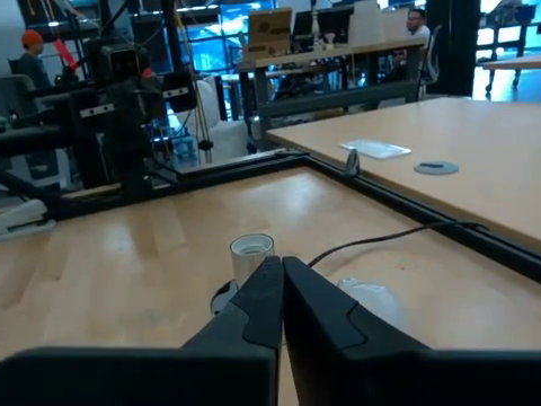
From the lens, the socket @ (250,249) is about 33.1 cm away.
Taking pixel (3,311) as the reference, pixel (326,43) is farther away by 210.0 cm.
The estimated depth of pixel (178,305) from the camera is 39.5 cm.
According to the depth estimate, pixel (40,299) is 42.7 cm from the camera.
